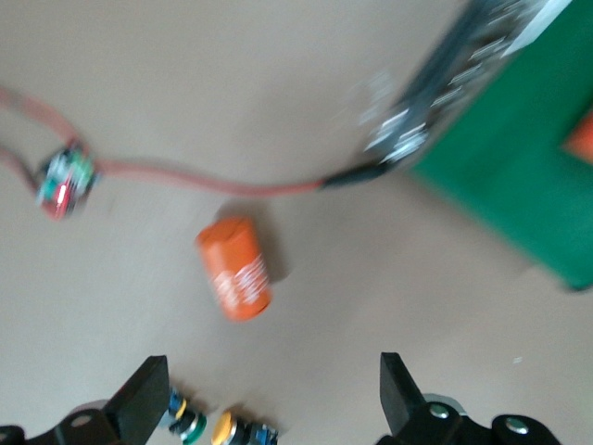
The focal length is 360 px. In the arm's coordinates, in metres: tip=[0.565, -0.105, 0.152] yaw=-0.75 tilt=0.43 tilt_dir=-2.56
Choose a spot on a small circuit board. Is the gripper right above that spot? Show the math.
Small circuit board: at (62, 182)
Spot straight below the gripper: (306, 207)
Error right in the picture ≈ -0.205 m
Error up in the picture ≈ 0.025 m
Picture right, in the arm's axes = (cos(yaw), sin(yaw)) = (cos(-0.75), sin(-0.75)) = (0.732, -0.682)
Picture up, in the arm's axes = (-sin(yaw), cos(yaw)) = (0.682, 0.732)
Move = error right * picture right + error up * picture up = -0.205 * (0.732, -0.682) + 0.025 * (0.682, 0.732) = (-0.133, 0.158) m
Target = tip + move = (0.565, -0.105) + (-0.133, 0.158) = (0.432, 0.053) m
Length of the move = sqrt((-0.133)^2 + 0.158^2) = 0.207 m
Lined up (within 0.02 m)? 0.207 >= 0.02, so no
